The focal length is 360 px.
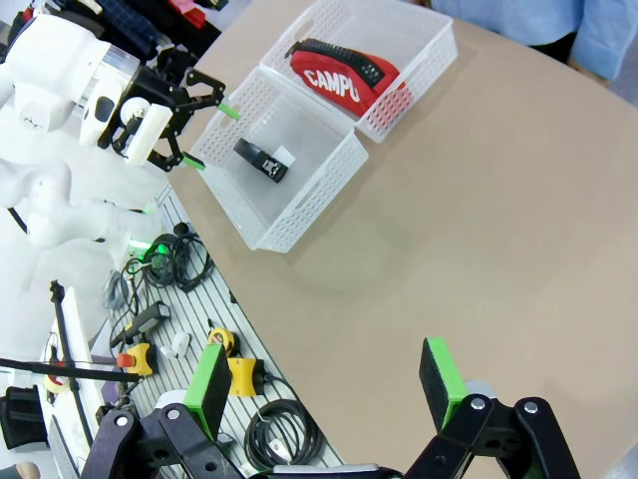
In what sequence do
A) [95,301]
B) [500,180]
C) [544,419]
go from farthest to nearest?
[95,301]
[500,180]
[544,419]

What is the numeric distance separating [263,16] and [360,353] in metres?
0.82

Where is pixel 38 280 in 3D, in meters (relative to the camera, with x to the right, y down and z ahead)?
(-1.595, 0.195, 1.614)

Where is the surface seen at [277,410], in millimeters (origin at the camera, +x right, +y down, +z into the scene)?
(-78, 305, 625)

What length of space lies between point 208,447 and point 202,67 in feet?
3.29

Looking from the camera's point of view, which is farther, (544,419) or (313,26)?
(313,26)

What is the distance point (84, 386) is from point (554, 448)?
120.1 centimetres

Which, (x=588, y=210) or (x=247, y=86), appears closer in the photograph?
(x=588, y=210)

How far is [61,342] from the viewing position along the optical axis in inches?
39.42

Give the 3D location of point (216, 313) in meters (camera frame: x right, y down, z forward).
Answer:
(-0.234, 0.153, 0.795)

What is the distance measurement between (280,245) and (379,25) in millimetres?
428

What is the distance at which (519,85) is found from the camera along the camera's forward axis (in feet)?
1.33

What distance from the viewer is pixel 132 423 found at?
0.09 meters

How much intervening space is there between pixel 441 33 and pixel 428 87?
3.57 inches

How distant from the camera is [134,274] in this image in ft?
3.08

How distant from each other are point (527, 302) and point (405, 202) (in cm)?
20.2

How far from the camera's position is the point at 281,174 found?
0.58 metres

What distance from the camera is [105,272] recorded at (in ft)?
6.54

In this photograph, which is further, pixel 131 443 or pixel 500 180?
pixel 500 180

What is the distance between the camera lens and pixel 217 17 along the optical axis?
6.371 ft

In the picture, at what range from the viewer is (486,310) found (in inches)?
14.75

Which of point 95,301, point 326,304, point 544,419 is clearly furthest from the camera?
point 95,301

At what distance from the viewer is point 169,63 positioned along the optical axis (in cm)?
310.8
